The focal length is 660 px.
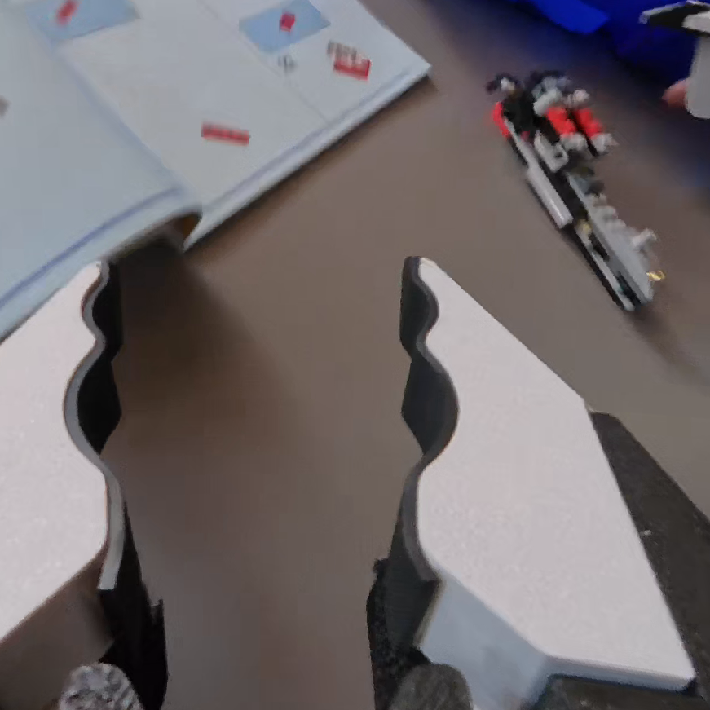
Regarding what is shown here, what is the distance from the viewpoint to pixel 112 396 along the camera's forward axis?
11.1 centimetres

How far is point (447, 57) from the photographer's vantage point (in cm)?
35.2

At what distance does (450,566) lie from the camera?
7.3 cm

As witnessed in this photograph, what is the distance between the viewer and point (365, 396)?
211mm

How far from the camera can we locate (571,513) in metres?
0.082

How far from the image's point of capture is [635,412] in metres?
0.290

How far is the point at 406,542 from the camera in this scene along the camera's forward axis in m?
0.076

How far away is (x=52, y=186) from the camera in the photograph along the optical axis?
14.5cm
